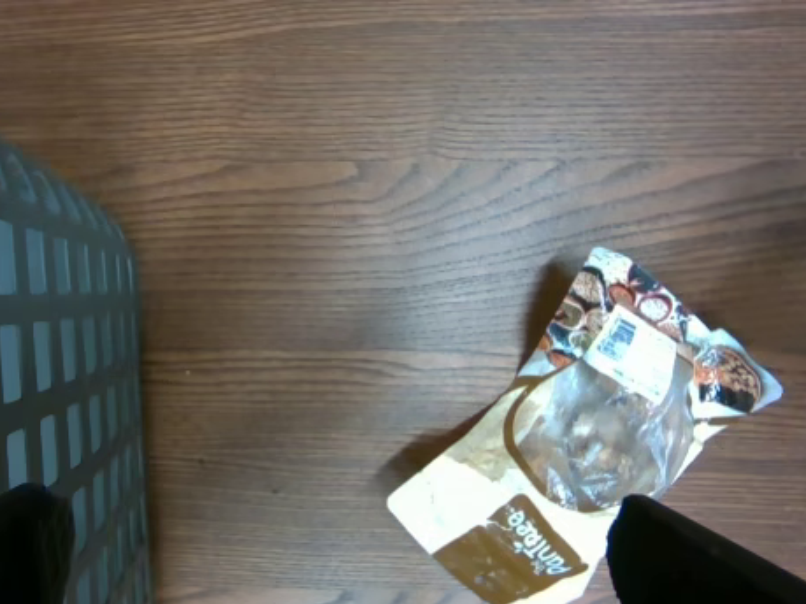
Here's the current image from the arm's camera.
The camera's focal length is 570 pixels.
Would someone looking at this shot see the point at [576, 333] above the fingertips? Yes.
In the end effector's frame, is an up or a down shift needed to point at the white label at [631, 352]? Move down.
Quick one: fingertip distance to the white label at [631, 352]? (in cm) Something like 28.1 centimetres.
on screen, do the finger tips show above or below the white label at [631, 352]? In the 2D image, the finger tips are below the white label at [631, 352].
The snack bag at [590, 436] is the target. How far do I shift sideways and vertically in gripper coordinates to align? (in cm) Shift 15.2 centimetres right and 13.8 centimetres down.
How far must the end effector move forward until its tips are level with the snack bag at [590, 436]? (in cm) It's 20.0 centimetres.
